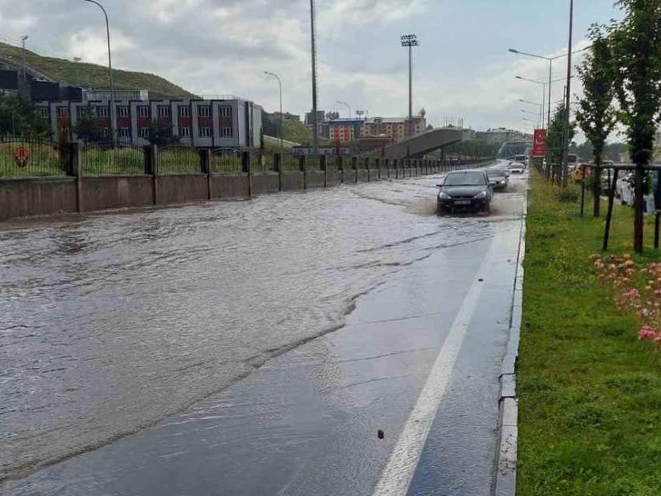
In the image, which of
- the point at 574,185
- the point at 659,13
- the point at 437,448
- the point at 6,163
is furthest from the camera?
the point at 574,185

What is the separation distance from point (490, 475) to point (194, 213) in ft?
69.0

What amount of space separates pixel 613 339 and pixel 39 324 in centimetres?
589

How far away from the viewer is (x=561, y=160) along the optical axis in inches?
1663

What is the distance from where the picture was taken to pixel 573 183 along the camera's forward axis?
4354 centimetres

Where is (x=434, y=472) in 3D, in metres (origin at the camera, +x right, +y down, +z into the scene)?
(0.60, 1.30, 4.49)

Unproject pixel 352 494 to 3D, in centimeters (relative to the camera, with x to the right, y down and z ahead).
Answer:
(12, 133, 419)

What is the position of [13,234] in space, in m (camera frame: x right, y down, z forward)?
(-7.09, -0.30, 17.66)

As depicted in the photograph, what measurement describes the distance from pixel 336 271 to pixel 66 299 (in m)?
4.22

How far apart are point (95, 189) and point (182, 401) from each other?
68.3 feet

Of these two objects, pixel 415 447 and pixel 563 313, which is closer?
pixel 415 447

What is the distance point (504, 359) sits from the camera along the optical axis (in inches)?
264

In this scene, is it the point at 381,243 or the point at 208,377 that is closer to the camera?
the point at 208,377

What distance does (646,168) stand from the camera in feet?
40.2

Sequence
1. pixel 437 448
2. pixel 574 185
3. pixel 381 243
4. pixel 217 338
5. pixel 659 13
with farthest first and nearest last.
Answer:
pixel 574 185
pixel 381 243
pixel 659 13
pixel 217 338
pixel 437 448

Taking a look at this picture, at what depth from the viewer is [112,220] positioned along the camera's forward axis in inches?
857

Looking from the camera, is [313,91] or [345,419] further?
[313,91]

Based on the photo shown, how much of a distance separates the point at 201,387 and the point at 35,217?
17471 mm

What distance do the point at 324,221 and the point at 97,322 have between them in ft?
46.9

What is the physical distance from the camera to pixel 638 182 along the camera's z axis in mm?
12302

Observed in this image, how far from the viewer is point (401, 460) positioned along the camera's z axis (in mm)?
4662

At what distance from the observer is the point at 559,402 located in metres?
5.30

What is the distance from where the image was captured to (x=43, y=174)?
23252 mm
